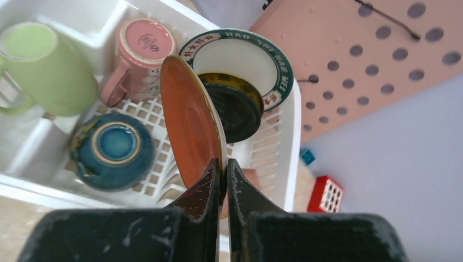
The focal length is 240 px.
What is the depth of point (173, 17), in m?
0.361
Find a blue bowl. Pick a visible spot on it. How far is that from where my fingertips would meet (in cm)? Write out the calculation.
Where the fingertips would meet: pixel (225, 165), depth: about 14.9 cm
Blue bowl: pixel (111, 149), depth: about 31.4 cm
Forward = object depth - fingertip depth = 31.4 - 14.9 = 16.5 cm
Right of the fingertips: about -15.7 cm
Down from the fingertips: about 0.3 cm
Straight-line distance = sqrt(forward^2 + right^2 + down^2) = sqrt(16.5^2 + (-15.7)^2 + 0.3^2) = 22.8 cm
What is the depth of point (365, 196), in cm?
54.6
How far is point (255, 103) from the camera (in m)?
0.372
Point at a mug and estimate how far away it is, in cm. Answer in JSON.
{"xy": [45, 65], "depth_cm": 25.7}
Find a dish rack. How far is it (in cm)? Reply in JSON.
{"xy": [24, 166], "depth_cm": 24.7}
